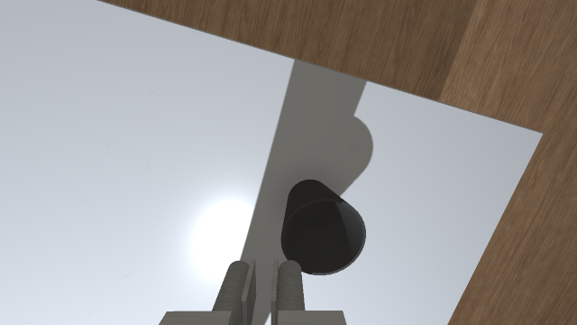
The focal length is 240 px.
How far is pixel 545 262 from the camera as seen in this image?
157.5 centimetres

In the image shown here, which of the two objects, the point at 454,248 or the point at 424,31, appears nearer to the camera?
the point at 454,248

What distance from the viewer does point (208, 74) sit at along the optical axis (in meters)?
0.302

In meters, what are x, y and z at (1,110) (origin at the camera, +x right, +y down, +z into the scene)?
(-0.350, -0.063, 0.297)

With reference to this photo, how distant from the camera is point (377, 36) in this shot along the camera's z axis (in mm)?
1174

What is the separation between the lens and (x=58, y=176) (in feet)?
1.051

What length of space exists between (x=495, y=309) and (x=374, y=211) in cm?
202.6

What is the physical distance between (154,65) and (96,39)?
68 mm

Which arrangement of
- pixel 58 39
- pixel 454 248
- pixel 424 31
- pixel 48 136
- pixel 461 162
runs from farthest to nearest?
pixel 424 31
pixel 454 248
pixel 461 162
pixel 48 136
pixel 58 39

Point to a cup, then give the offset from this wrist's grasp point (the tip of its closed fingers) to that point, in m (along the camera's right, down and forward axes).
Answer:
(321, 229), offset (0.055, 0.037, 0.216)

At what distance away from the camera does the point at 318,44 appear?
3.827 feet

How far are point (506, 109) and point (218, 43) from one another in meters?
1.619

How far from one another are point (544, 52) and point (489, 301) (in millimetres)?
1532

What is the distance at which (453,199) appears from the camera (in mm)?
367

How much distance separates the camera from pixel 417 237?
380mm

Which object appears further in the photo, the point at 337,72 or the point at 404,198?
the point at 404,198

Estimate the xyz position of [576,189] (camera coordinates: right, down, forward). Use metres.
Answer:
(1.726, 0.159, 1.456)

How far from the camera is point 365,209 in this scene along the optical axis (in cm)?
36.2
